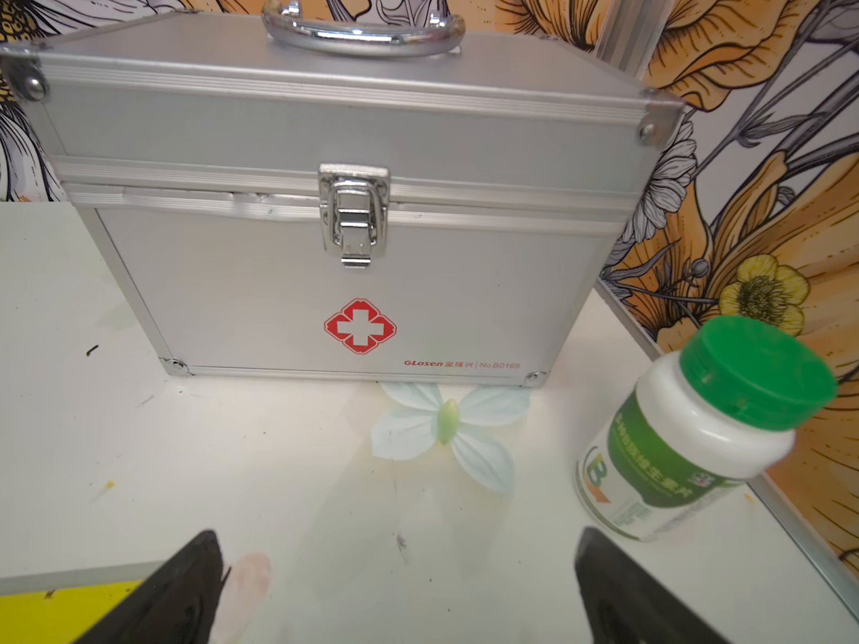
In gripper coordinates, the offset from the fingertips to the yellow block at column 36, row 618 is 14 cm to the left, 7 cm down and 2 cm forward.
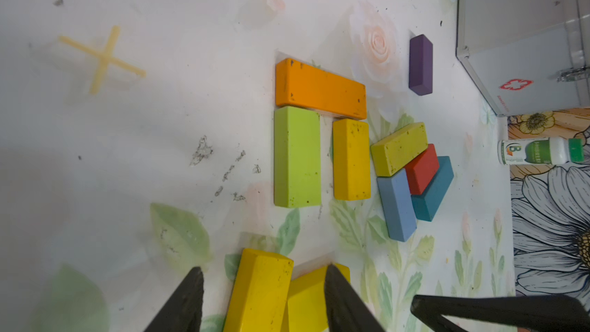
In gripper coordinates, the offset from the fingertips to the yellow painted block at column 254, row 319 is 1 cm to the left, 5 cm down and 1 cm forward.
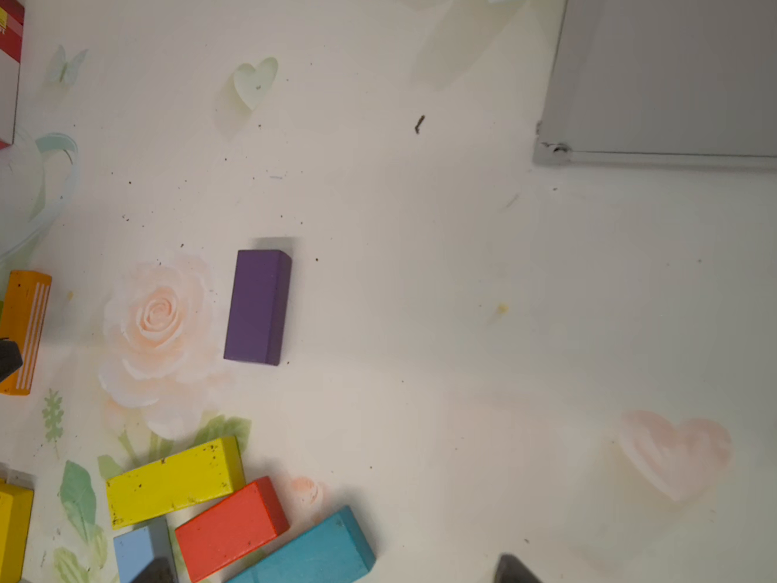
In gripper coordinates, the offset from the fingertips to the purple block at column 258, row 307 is 4 cm to the left, 1 cm up and 14 cm forward.
